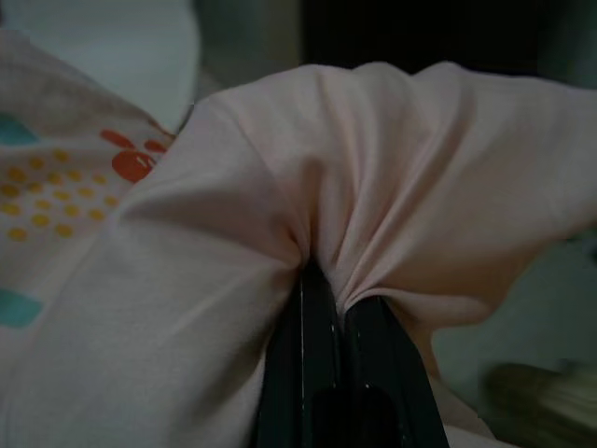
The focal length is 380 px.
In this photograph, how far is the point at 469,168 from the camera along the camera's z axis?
0.107m

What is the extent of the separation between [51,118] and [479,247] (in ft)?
0.644

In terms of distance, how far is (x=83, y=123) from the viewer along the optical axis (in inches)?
7.75

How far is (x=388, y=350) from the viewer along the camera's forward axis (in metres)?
0.071

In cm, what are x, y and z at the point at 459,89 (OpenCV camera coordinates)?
(5.3, -4.3, 12.4)

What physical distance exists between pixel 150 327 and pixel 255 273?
0.024 meters

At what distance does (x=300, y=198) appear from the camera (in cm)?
9.6

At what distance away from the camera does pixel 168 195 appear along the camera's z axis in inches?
3.31

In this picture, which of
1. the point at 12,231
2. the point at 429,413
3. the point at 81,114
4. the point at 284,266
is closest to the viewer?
the point at 429,413

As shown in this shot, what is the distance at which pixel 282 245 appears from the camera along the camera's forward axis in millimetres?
94

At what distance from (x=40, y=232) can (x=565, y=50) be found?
1.126 m

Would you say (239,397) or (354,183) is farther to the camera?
(354,183)

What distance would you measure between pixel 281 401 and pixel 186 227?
42mm

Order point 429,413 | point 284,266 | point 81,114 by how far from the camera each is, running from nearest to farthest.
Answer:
point 429,413 → point 284,266 → point 81,114

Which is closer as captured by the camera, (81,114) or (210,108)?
(210,108)

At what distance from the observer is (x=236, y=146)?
9.8 centimetres

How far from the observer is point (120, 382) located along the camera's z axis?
2.58 inches

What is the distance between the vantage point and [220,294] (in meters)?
0.076

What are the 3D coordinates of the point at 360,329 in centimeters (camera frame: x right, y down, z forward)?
(1.2, 2.2, 7.6)

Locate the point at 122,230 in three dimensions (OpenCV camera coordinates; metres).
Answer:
(-0.039, 0.002, 0.082)

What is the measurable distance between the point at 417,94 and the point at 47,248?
5.31 inches
